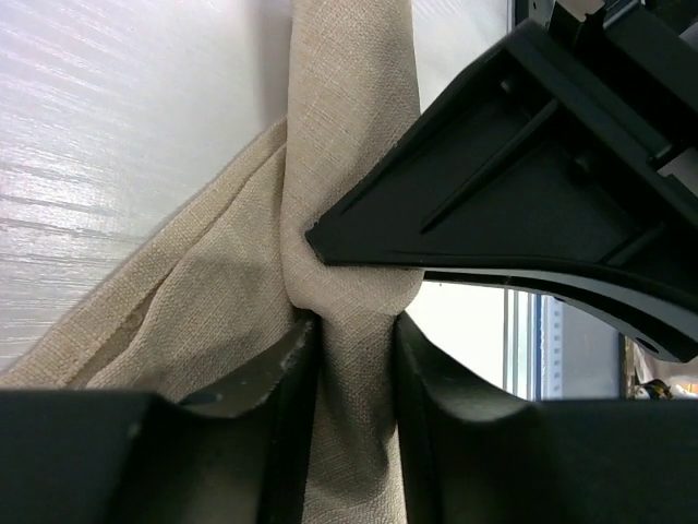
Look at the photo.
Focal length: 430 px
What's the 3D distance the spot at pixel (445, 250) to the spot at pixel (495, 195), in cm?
2.0 cm
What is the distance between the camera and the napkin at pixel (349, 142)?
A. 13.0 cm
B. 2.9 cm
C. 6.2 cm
A
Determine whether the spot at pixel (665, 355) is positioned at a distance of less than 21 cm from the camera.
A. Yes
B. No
A
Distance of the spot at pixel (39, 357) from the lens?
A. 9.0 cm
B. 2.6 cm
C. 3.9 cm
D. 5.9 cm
A
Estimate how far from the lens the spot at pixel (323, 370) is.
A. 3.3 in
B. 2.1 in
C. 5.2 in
C
